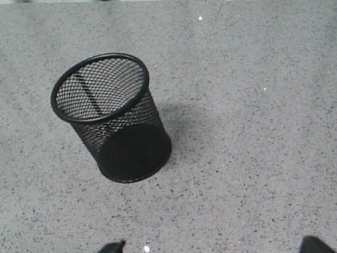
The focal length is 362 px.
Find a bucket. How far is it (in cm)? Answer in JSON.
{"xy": [113, 119], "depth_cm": 30.3}
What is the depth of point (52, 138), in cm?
43.0
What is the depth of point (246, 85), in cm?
43.6
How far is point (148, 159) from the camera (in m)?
0.36
